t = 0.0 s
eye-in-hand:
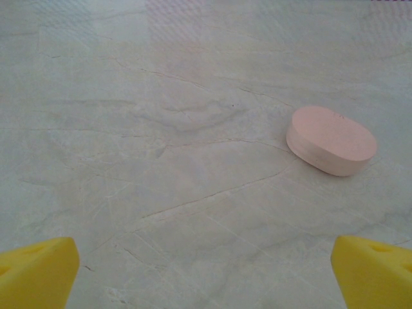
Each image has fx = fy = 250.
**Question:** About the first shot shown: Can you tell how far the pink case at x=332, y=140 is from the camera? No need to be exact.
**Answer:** 170 millimeters

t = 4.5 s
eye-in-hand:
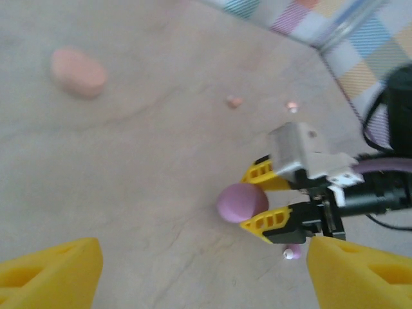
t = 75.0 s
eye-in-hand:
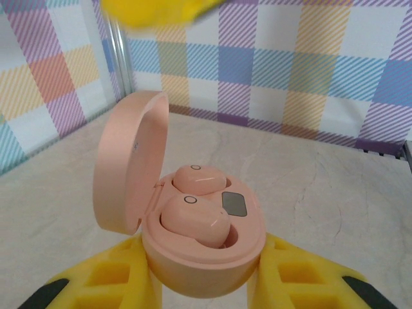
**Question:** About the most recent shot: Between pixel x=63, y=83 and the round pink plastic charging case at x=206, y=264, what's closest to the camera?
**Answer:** the round pink plastic charging case at x=206, y=264

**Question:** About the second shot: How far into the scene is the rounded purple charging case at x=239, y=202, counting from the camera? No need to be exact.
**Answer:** 268 millimeters

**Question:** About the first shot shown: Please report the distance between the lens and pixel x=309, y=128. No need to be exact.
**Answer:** 177 millimeters

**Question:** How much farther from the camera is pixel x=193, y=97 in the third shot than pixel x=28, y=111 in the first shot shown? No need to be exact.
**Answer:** 498 millimeters

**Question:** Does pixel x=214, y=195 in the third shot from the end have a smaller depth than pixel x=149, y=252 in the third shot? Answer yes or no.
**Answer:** no

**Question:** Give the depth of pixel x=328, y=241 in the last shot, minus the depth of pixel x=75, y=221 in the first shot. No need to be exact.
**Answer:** 189 millimeters

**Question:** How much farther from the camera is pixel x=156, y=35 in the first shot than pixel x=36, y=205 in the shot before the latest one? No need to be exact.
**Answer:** 86 millimeters

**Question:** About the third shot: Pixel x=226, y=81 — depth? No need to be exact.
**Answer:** 649 millimeters

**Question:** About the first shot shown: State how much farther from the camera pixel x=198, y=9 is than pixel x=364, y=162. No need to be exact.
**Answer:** 179 millimeters

